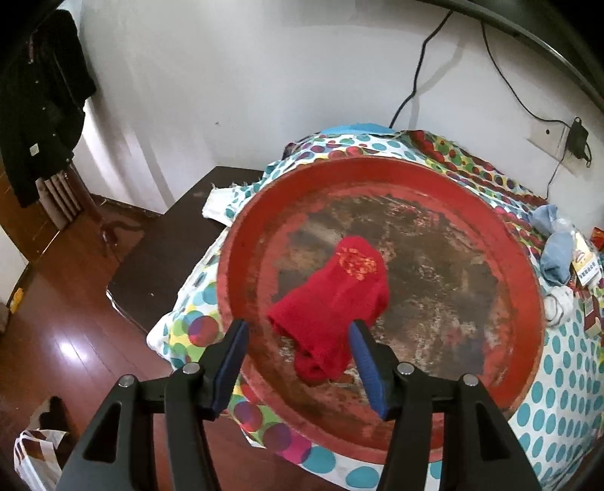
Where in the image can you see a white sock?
(558, 306)

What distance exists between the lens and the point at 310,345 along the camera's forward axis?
0.138 m

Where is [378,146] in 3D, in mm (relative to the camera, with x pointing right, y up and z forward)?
(130, 184, 326)

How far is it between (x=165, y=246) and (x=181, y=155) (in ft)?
1.443

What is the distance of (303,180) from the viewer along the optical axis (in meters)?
0.267

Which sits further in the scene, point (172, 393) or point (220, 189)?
point (220, 189)

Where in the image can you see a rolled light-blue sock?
(555, 256)

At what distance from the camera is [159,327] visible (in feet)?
1.052

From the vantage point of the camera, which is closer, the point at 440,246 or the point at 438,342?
the point at 438,342

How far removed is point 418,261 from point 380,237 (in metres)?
0.049

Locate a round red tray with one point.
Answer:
[521, 272]

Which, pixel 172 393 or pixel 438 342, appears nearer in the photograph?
pixel 172 393

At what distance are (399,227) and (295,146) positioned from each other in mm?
270

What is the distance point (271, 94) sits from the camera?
0.426 m

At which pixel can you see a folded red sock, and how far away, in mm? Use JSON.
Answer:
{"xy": [332, 298], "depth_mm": 148}

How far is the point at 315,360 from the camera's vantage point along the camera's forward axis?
13.5cm

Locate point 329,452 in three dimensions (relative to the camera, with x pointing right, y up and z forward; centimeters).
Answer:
(2.2, -13.4, 12.0)

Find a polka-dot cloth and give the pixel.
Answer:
(566, 377)

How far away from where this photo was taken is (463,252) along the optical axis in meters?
0.220

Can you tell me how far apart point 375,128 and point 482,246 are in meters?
0.270

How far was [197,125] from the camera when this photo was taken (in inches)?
22.41

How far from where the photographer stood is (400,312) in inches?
7.26
